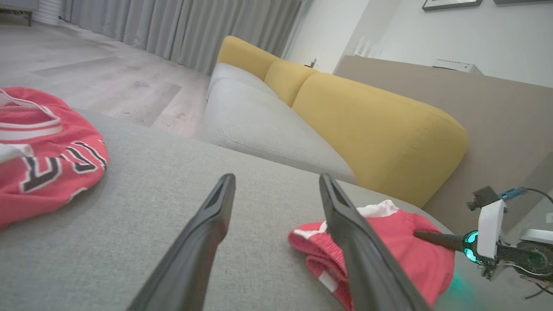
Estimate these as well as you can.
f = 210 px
direct distance the point at (171,47)–the point at (384,78) (centimetres): 314.9
measured depth of the point at (235,106) (centimetres): 84.7
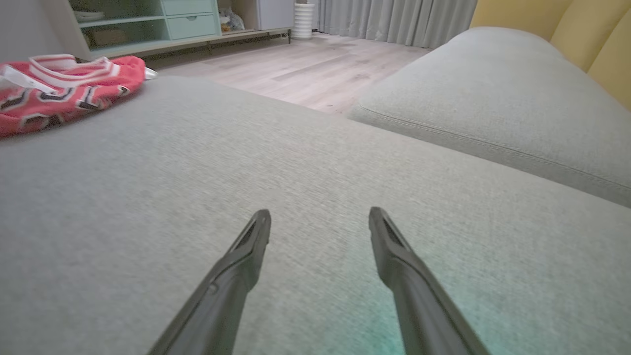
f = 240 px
direct distance the point at (508,195)–the point at (525,266) (centimetres): 7.3
measured depth of the point at (508,195) (centimetres): 18.2
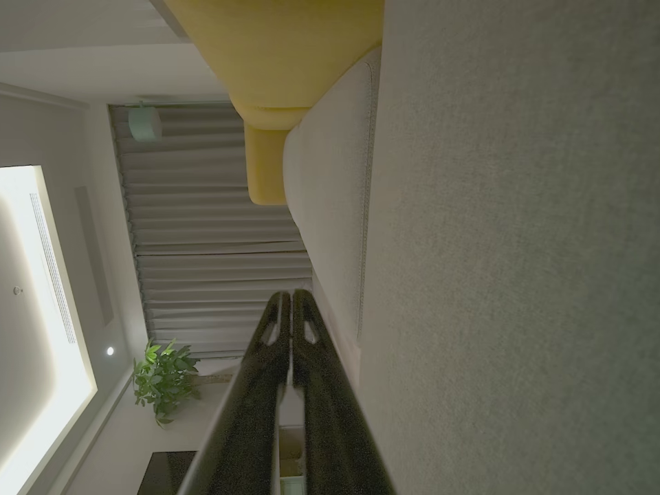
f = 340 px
direct distance the point at (230,29)–the point at (154,32) (centimetres): 131.6
measured depth of the point at (551,413) (centimetres): 14.7
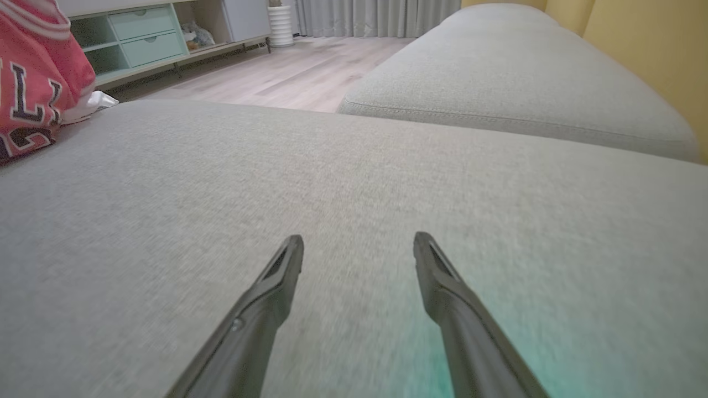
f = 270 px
direct distance the point at (281,174)–the point at (311,23) (centimetres): 409.3
measured depth of the point at (169,167) (centimetres): 21.0
